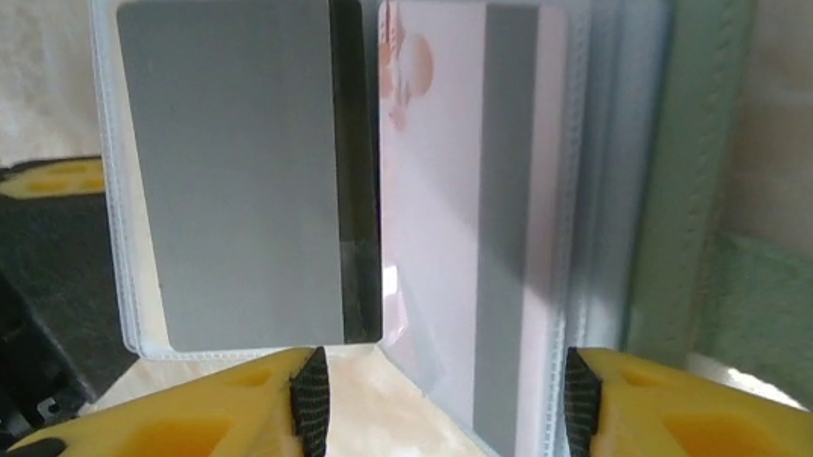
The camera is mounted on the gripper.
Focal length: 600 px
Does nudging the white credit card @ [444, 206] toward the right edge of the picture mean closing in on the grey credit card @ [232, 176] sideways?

No.

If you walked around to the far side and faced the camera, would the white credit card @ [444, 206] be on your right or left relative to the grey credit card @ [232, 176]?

Left.

